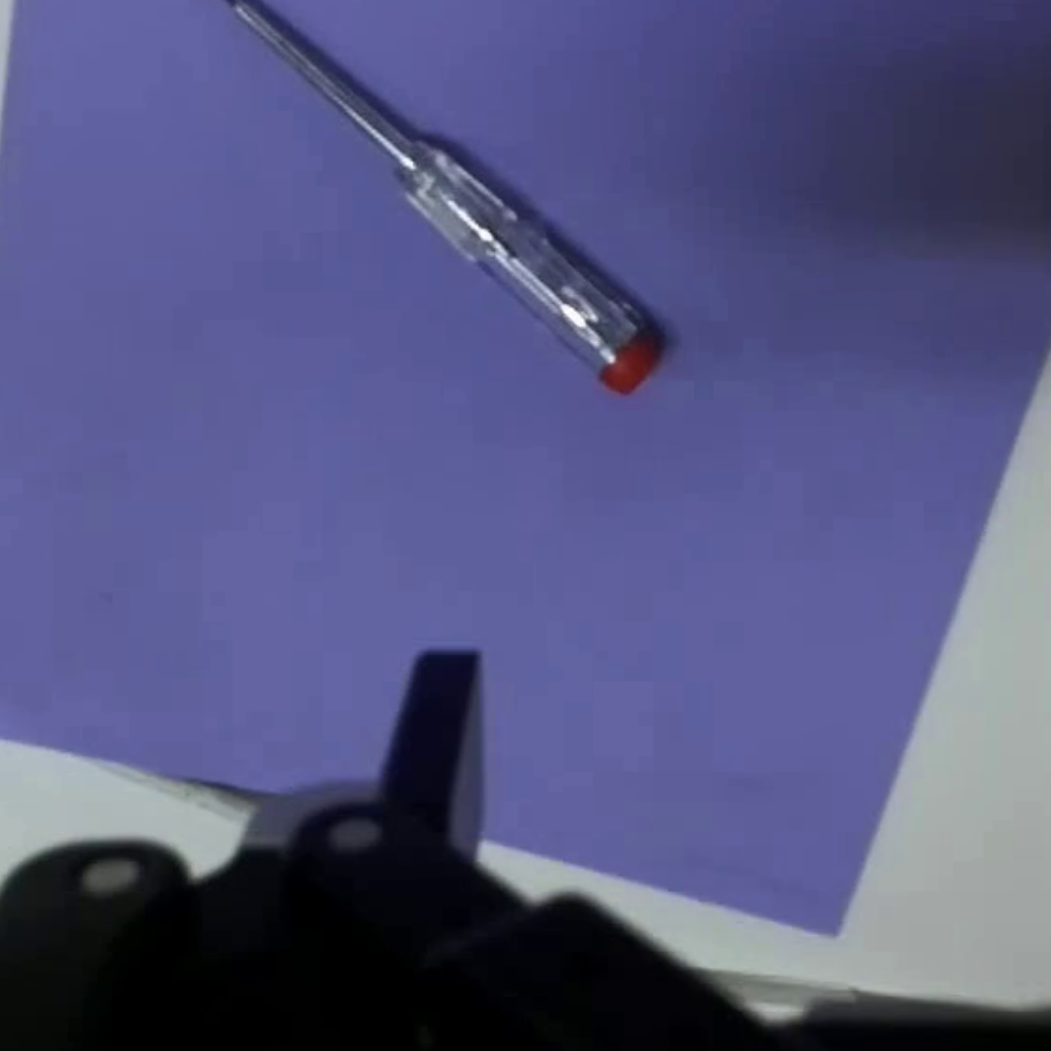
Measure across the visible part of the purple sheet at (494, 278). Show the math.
Physical size: about 25.6 cm
Opposite edges: (1, 163), (1026, 403)
Size in pixels = sqrt((1026 - 1)^2 + (403 - 163)^2) = 1053 px
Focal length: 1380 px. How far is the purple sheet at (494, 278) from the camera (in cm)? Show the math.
Distance from the camera = focal length * physical size / size in pixels = 1380 * 25.6 / 1053 = 33.5 cm
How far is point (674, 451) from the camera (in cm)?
34.4
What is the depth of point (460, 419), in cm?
34.5
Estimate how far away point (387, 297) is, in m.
0.338
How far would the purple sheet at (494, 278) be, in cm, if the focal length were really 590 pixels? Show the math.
Distance from the camera = focal length * physical size / size in pixels = 590 * 25.6 / 1053 = 14.3 cm
